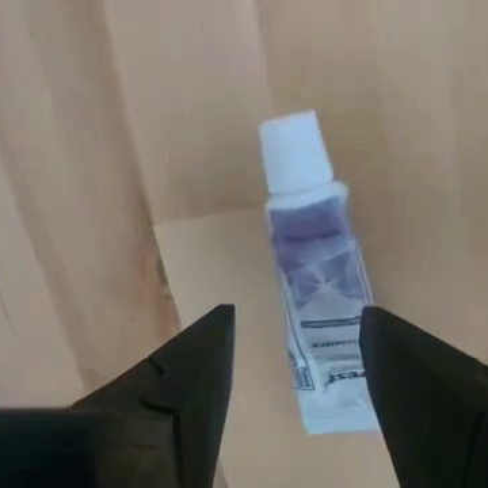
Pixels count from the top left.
### How far above or below the gripper's pointing line is the cap seen at (297,163) in the wrist camera image?
3.6cm up

### How far left or right of the fingertips is the cap seen at (297,163)?
0.2cm to the left

